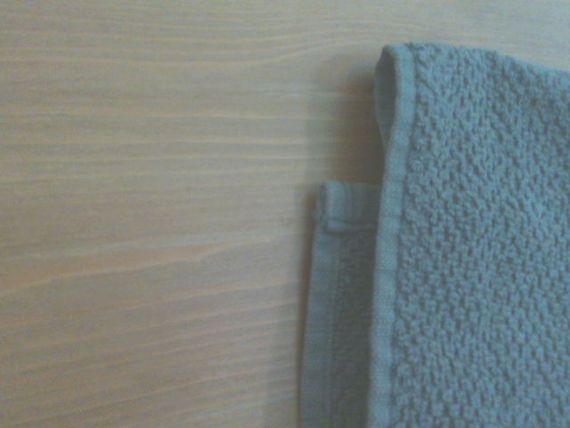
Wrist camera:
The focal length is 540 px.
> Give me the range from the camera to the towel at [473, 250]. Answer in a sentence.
The range from the camera to the towel at [473, 250] is 16 cm.
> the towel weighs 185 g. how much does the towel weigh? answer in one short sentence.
the towel weighs 185 g.
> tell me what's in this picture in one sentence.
a folded, textured blue-grey towel lies on a light surface with visible wood grain.
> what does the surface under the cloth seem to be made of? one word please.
wood
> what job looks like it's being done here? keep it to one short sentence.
it looks like a towel is being folded or laid out on a table.
